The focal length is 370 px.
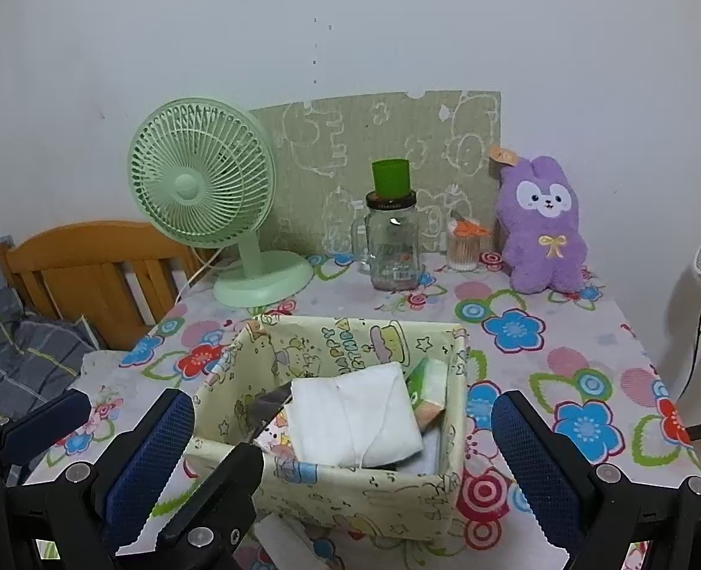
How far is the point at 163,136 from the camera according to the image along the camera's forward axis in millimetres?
397

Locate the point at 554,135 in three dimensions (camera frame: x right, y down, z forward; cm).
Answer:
(34.1, -24.9, 51.7)

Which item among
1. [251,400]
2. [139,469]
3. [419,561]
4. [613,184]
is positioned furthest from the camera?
[613,184]

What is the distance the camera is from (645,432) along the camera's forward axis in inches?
10.16

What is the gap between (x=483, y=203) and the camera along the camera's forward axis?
60.1 cm

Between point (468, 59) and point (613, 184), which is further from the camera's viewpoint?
point (613, 184)

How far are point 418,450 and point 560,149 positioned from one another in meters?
0.543

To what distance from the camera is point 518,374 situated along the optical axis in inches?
14.44

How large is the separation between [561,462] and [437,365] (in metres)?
0.225

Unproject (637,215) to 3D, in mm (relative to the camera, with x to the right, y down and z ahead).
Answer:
(543, -134, 540)

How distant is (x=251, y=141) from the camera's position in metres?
0.415

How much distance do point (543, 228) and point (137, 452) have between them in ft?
1.754

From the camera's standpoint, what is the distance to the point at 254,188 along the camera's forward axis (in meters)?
0.446

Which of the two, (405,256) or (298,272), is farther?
(298,272)

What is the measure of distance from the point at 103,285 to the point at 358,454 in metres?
0.888

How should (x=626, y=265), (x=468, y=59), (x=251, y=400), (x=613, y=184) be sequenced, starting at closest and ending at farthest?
(x=251, y=400)
(x=468, y=59)
(x=613, y=184)
(x=626, y=265)

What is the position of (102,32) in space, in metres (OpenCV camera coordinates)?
(-0.521, -0.540, 0.519)

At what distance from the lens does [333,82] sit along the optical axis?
1.790ft

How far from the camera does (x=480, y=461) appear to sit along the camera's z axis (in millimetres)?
283

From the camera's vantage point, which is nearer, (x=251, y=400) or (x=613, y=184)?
(x=251, y=400)

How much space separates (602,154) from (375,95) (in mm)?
407

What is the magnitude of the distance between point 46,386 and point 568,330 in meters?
1.079

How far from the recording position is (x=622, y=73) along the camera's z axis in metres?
0.428
